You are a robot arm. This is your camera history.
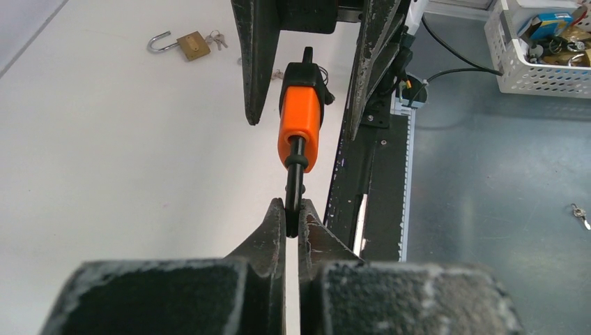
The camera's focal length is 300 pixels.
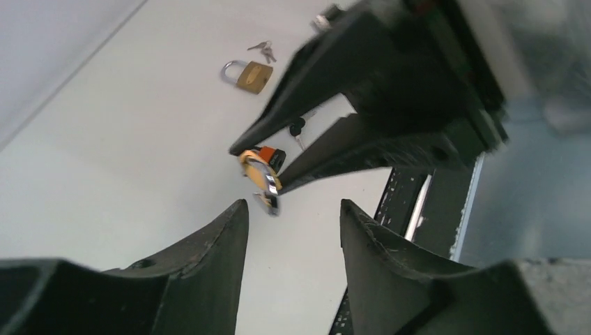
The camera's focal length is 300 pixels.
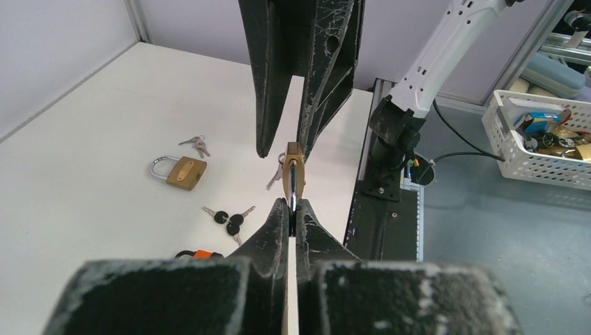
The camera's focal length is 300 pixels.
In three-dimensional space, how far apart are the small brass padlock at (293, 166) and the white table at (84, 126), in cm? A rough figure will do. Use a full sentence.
The direct distance between the small brass padlock at (293, 166) and the white table at (84, 126) works out to 67 centimeters.

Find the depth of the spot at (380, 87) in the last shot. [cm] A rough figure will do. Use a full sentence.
Measured from the camera, the spot at (380, 87) in the last shot is 80 centimeters away.

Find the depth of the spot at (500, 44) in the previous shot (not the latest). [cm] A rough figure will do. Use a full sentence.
The spot at (500, 44) in the previous shot (not the latest) has a depth from the camera of 10 centimeters.

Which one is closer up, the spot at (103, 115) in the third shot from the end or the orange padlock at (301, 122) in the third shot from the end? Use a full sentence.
Of the two, the spot at (103, 115) in the third shot from the end and the orange padlock at (301, 122) in the third shot from the end, the one nearest the camera is the orange padlock at (301, 122) in the third shot from the end.

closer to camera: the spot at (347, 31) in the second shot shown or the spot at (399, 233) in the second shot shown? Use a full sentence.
The spot at (347, 31) in the second shot shown and the spot at (399, 233) in the second shot shown differ in depth, and the closer of them is the spot at (347, 31) in the second shot shown.

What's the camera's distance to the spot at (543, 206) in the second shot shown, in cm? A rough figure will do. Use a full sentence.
The spot at (543, 206) in the second shot shown sits 46 centimeters from the camera.

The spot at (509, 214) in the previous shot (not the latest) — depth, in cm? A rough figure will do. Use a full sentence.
Seen from the camera, the spot at (509, 214) in the previous shot (not the latest) lies at a depth of 46 centimeters.

